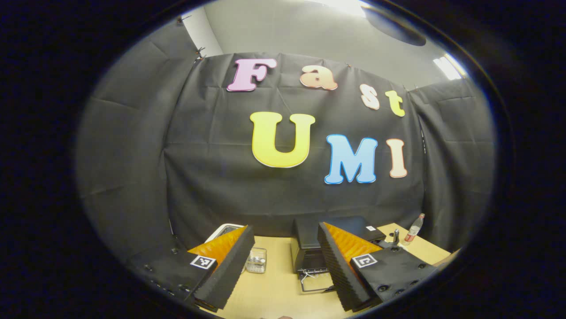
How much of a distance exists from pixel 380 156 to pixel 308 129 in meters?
0.539

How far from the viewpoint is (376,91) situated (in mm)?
799

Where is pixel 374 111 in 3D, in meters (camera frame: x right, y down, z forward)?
(0.647, -0.416, 0.793)

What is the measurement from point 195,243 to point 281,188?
0.746 meters

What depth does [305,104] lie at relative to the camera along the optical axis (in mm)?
766

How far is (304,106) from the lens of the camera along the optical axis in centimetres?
76.6

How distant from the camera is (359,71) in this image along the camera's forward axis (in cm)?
80.4

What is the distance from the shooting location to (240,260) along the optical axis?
8.6 centimetres

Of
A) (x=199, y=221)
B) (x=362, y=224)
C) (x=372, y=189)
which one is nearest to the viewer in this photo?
(x=362, y=224)

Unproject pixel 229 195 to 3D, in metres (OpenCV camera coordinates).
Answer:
(-0.288, 0.196, 0.701)

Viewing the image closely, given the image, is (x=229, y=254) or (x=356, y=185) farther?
(x=356, y=185)

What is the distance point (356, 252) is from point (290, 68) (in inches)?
41.43

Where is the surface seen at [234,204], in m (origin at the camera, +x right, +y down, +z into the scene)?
(-0.267, 0.252, 0.703)

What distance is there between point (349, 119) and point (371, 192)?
55.1cm

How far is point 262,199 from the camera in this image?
28.55 inches

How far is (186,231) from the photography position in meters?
0.656

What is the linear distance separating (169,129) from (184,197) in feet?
1.576

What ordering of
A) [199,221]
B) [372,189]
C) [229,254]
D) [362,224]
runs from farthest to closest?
[372,189] > [199,221] > [362,224] > [229,254]

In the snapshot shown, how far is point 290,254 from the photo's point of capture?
0.543 m

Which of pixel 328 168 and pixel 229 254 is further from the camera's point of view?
pixel 328 168

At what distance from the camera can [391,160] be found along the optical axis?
2.612 feet

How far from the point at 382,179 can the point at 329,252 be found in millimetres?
948

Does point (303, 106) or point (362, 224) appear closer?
point (362, 224)
